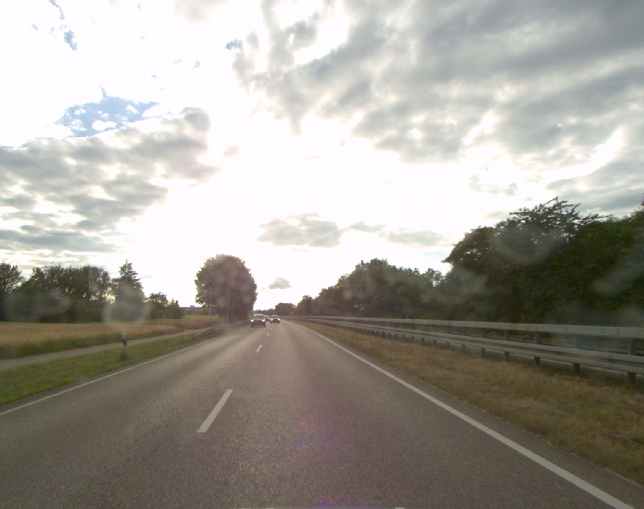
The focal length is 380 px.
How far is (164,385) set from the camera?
8.52 m

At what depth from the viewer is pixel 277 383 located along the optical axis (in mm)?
8768

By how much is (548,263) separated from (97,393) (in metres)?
29.4

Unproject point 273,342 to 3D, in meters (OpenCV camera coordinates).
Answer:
(-2.90, 5.01, 21.29)

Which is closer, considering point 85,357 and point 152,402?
point 152,402

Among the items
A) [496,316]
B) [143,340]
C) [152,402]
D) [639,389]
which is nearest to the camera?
[152,402]

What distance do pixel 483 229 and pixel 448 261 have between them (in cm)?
430

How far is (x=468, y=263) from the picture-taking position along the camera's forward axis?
35693 mm

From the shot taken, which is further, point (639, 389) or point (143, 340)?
point (143, 340)

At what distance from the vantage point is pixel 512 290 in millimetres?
31929

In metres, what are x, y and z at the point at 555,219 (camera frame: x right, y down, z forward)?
(15.39, -2.06, 28.97)

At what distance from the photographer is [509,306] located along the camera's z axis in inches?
1370

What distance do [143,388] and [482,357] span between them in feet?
34.7

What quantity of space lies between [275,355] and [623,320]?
20.3 metres

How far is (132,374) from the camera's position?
10332 mm

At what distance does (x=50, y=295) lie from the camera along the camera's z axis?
6133 cm

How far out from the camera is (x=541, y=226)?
2957 cm

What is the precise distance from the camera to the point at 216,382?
355 inches

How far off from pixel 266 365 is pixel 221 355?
4178 millimetres

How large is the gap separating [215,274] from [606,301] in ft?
159

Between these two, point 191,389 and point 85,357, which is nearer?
point 191,389

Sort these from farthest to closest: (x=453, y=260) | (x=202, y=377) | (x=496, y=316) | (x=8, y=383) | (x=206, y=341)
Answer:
(x=453, y=260) → (x=496, y=316) → (x=206, y=341) → (x=8, y=383) → (x=202, y=377)

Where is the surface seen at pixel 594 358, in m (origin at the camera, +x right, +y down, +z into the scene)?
(5.38, 2.15, 8.29)
